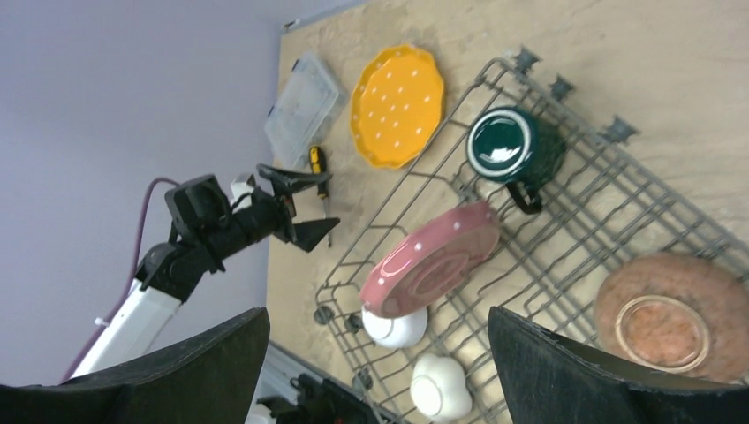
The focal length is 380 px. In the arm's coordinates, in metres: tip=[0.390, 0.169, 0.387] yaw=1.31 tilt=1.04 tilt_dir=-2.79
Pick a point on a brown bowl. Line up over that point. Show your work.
Brown bowl: at (672, 300)
Going straight down, the gripper lands at: (613, 261)
Gap right in the image ≈ 0.060 m
Gap up in the image ≈ -0.026 m
Image right, in the arm's axes = (cos(yaw), sin(yaw)) = (cos(1.31), sin(1.31)) = (0.258, 0.966)
Image up, in the arm's axes = (-sin(yaw), cos(yaw)) = (-0.966, 0.258)
Move = gap right × image right + gap up × image up = 0.060 × (0.258, 0.966) + (-0.026) × (-0.966, 0.258) = (0.041, 0.051) m
New position = tip + move = (0.390, 0.169) + (0.041, 0.051) = (0.431, 0.220) m
Length of the move = √(0.041² + 0.051²) = 0.065 m
Already lined up (within 0.02 m)? 0.065 ≥ 0.02, so no
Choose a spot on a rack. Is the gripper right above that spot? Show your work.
Rack: at (615, 216)
Going straight down, the gripper lands at: (613, 261)
Gap right in the image ≈ 0.003 m
Gap up in the image ≈ 0.050 m
Image right, in the arm's axes = (cos(yaw), sin(yaw)) = (cos(1.31), sin(1.31)) = (0.258, 0.966)
Image up, in the arm's axes = (-sin(yaw), cos(yaw)) = (-0.966, 0.258)
Move = gap right × image right + gap up × image up = 0.003 × (0.258, 0.966) + 0.050 × (-0.966, 0.258) = (-0.048, 0.016) m
New position = tip + move = (0.390, 0.169) + (-0.048, 0.016) = (0.342, 0.185) m
Length of the move = √((-0.048)² + 0.016²) = 0.051 m
Lined up (within 0.02 m)? 0.051 ≥ 0.02, so no
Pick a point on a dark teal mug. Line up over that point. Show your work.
Dark teal mug: at (516, 147)
Going straight down, the gripper lands at: (613, 261)
Gap right in the image ≈ -0.063 m
Gap up in the image ≈ 0.120 m
Image right, in the arm's axes = (cos(yaw), sin(yaw)) = (cos(1.31), sin(1.31)) = (0.258, 0.966)
Image up, in the arm's axes = (-sin(yaw), cos(yaw)) = (-0.966, 0.258)
Move = gap right × image right + gap up × image up = -0.063 × (0.258, 0.966) + 0.120 × (-0.966, 0.258) = (-0.132, -0.030) m
New position = tip + move = (0.390, 0.169) + (-0.132, -0.030) = (0.258, 0.139) m
Length of the move = √((-0.132)² + (-0.030)²) = 0.135 m
Already lined up (within 0.02 m)? 0.135 ≥ 0.02, so no
